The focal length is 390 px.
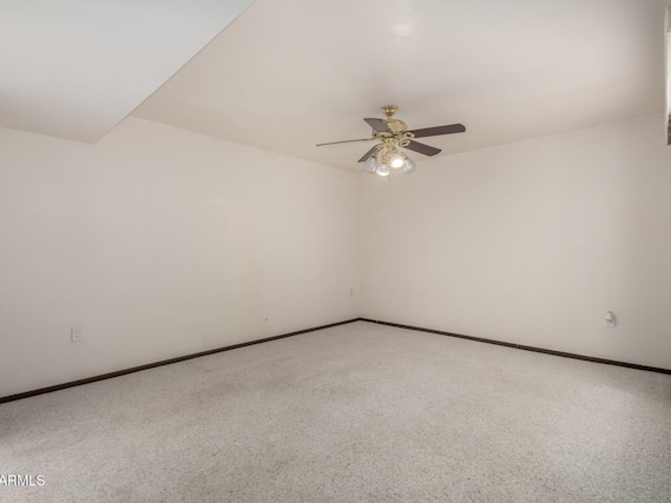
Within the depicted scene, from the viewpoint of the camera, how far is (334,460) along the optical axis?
212cm

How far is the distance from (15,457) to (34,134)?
8.10 ft

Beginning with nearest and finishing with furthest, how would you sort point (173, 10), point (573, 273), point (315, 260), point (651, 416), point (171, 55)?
point (173, 10), point (171, 55), point (651, 416), point (573, 273), point (315, 260)

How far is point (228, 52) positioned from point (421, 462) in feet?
8.86

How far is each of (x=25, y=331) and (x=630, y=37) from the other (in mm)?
4788

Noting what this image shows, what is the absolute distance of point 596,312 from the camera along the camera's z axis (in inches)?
159

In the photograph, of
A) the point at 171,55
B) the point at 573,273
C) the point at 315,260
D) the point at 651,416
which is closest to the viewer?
the point at 171,55

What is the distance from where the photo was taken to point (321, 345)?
4677 mm

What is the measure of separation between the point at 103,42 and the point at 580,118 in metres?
3.99

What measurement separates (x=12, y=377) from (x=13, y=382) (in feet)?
0.13

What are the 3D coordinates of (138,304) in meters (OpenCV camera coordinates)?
(-1.92, 0.52, 3.84)

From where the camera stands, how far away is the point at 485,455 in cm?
216

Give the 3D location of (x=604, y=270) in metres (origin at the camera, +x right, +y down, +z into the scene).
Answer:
(2.74, 0.19, 3.97)

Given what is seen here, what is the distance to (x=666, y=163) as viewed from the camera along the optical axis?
11.9ft

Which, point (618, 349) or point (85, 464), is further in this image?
point (618, 349)

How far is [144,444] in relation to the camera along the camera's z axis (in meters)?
2.32

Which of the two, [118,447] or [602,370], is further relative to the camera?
[602,370]

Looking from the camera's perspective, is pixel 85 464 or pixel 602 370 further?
pixel 602 370

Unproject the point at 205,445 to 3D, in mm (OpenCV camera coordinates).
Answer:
(-756, 1136, 2291)

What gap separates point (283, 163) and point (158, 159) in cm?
166

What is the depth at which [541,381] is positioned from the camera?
337cm

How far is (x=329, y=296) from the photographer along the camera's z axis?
5.84 m

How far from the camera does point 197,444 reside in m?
2.31
